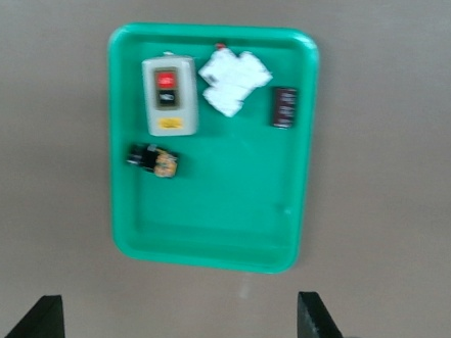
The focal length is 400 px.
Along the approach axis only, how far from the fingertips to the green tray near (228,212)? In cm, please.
40.5 centimetres.

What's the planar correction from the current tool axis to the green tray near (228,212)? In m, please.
Right 0.040 metres, down 0.062 metres.

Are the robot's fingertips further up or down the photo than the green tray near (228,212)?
Down.

